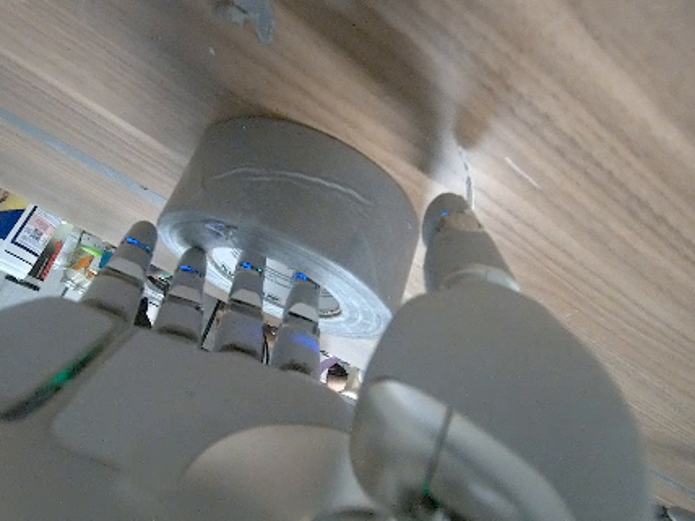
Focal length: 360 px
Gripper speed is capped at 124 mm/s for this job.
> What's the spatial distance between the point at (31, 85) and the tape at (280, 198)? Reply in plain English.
My estimate is 184 mm.
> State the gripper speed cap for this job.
124 mm/s
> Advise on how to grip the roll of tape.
Hold it with the fingers inside the ring and the thumb on the outside, without squeezing too hard.
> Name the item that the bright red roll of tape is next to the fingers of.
The tape is grey, not red; it's by a robot hand.
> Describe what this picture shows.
A pale robotic hand with small blue lights on its fingers reaches around a grey roll of tape against a wood-grain surface, with clutter in the background.
